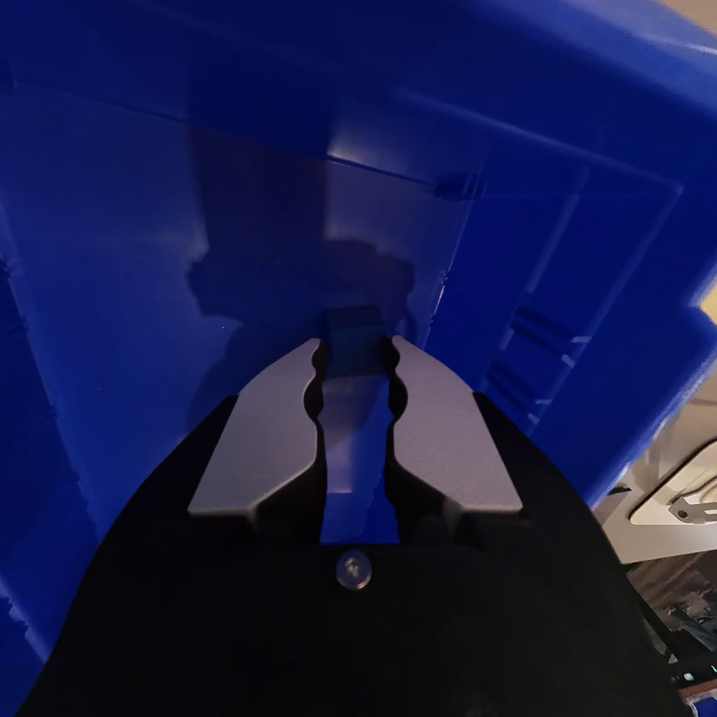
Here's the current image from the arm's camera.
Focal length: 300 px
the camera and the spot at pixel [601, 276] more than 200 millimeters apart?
No
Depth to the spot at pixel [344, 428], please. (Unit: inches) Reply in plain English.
The camera is separated from the spot at pixel [344, 428] by 7.5 inches.
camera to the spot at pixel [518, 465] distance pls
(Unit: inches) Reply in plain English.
The depth of the spot at pixel [518, 465] is 2.8 inches.
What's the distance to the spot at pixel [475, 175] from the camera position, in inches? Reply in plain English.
The spot at pixel [475, 175] appears at a camera distance of 4.0 inches.
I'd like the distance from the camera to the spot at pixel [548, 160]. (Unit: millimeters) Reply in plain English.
Relative to the camera, the spot at pixel [548, 160] sits at a depth of 73 millimeters.
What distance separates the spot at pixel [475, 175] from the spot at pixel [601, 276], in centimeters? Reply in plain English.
The spot at pixel [601, 276] lies at a distance from the spot at pixel [475, 175] of about 5.1 centimeters.
